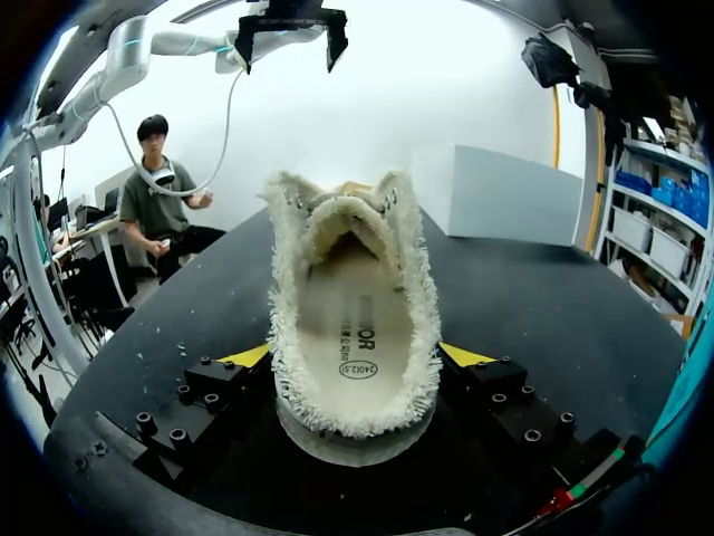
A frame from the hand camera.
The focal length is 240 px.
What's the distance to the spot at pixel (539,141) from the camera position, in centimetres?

Roughly 125.9 cm.

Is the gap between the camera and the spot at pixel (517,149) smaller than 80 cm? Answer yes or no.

No.

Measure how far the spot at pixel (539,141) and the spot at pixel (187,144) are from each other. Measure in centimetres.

Roughly 270.4 cm.

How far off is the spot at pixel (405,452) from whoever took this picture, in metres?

Roughly 0.078 m.

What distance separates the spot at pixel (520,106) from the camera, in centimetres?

Roughly 116.2 cm.

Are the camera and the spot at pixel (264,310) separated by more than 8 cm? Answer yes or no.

Yes.

